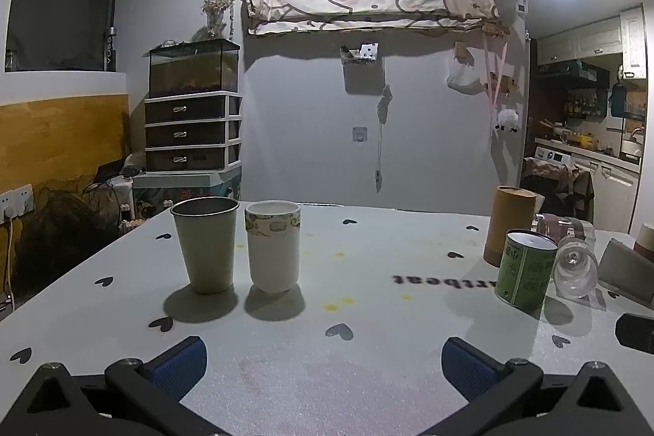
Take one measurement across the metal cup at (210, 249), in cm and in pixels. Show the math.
True size ≈ 12.4 cm
Edge pixels: (203, 197), (216, 294)
Apparent size = √((216 - 203)² + (294 - 197)²) = 98 px
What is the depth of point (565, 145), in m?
2.356
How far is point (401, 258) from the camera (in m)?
0.537
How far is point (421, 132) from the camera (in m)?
1.259
